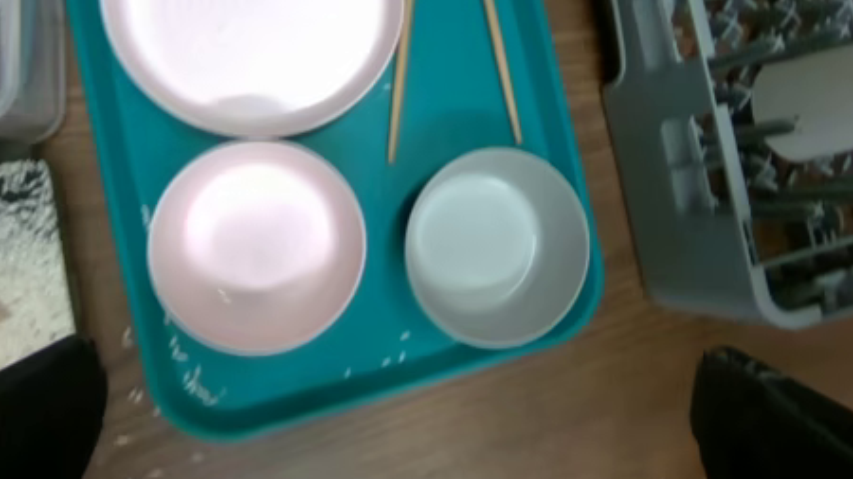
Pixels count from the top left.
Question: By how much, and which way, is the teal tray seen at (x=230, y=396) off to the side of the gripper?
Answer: It's 107 mm left.

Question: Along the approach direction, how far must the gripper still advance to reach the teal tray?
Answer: 204 mm.

